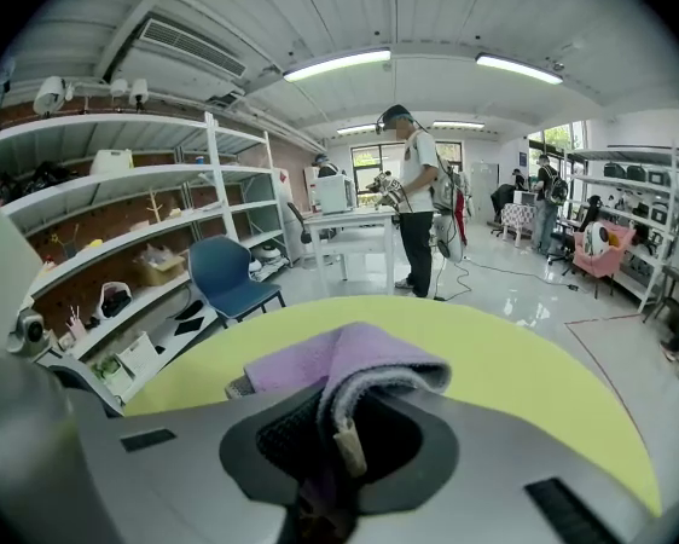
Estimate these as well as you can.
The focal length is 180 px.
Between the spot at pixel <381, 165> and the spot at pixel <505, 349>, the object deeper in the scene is the spot at pixel <381, 165>.
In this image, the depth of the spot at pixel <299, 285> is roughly 222 centimeters.
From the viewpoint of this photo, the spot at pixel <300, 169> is 458 centimeters away.
